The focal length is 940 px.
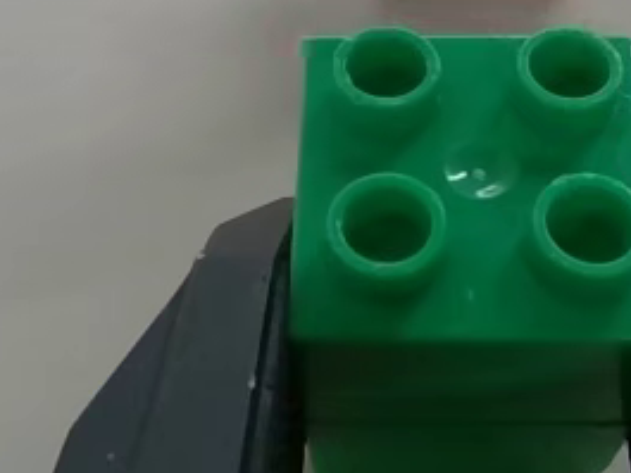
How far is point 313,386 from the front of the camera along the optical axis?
0.08 m

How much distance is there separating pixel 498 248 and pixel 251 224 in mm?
23

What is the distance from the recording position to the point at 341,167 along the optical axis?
0.08 m

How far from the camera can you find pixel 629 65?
0.261ft

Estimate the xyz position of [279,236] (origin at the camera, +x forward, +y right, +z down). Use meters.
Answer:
(0.083, -0.003, 0.000)

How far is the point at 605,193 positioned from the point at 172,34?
8.9 cm

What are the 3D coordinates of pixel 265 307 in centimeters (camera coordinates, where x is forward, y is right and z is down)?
(7.3, -0.4, 0.5)

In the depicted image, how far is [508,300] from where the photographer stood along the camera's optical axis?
0.07 meters

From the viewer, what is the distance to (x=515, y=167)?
79 mm

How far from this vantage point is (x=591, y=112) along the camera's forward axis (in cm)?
7.6

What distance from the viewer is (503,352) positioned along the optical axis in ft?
0.24

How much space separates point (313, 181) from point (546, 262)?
21 millimetres

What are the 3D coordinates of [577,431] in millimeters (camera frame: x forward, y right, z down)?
(86, 24, 18)

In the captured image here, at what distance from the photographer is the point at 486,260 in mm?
74

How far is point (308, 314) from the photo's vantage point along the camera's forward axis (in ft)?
0.24

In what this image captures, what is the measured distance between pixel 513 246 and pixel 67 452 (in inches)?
1.43
